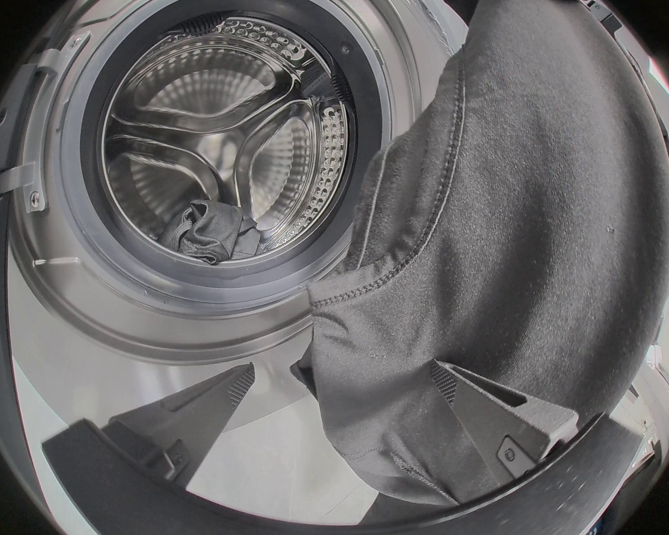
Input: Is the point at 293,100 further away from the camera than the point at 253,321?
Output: yes
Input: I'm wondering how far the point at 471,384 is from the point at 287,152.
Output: about 52.1 centimeters
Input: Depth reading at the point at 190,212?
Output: about 24.2 centimeters
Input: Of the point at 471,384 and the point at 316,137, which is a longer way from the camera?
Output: the point at 316,137
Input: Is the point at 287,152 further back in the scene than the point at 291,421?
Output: yes
